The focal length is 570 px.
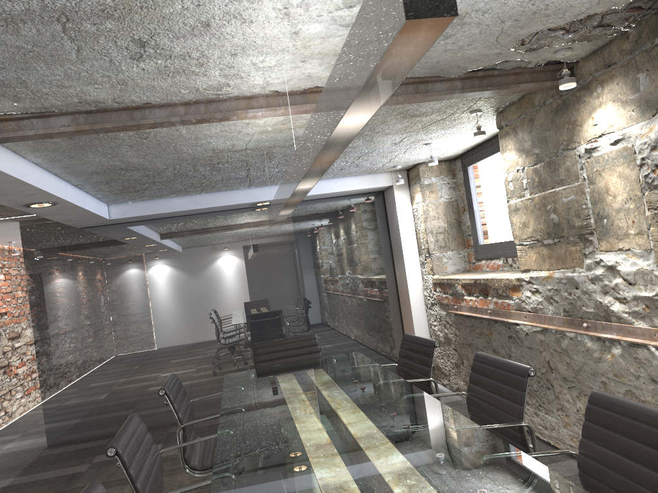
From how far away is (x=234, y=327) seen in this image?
571 centimetres

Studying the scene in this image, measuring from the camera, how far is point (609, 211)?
107 inches

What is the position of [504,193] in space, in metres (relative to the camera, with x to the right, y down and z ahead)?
(1.40, -0.42, 4.55)

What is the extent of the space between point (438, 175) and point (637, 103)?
2.92 m

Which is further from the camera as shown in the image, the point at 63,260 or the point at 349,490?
the point at 63,260

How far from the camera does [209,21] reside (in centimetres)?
182

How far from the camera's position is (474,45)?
238 cm

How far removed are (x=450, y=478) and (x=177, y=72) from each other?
1735mm

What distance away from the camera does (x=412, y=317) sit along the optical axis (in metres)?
5.59

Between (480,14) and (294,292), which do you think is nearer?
(480,14)

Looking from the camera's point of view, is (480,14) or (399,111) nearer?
(480,14)

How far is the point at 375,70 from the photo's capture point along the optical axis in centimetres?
92

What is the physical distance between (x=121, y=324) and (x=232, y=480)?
13.6ft

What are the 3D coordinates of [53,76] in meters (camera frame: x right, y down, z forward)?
(-1.01, -0.62, 2.08)

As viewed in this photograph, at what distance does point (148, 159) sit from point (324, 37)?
6.32 feet

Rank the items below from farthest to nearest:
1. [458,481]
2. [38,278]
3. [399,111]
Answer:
[38,278]
[399,111]
[458,481]

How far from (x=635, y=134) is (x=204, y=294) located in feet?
13.8

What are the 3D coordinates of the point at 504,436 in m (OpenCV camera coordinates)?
(0.70, 0.76, 2.27)

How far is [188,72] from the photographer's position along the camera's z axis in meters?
2.23

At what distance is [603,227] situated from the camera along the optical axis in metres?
2.80

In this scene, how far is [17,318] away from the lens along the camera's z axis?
5067 mm

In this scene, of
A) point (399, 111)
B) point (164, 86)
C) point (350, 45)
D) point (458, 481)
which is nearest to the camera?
point (350, 45)

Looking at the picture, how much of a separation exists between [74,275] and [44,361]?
85cm
